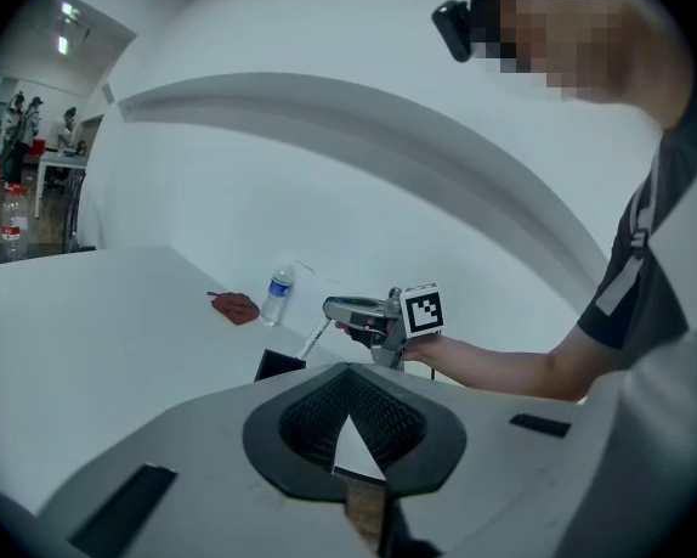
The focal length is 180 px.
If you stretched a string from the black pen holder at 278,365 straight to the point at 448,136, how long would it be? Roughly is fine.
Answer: 25 in
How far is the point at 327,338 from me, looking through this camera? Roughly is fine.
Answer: 23 in
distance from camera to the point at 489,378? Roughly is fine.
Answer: 10 in
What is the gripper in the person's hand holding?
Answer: A white marker or pen
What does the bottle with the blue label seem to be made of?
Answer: Clear plastic
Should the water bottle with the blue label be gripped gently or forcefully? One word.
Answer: Gently
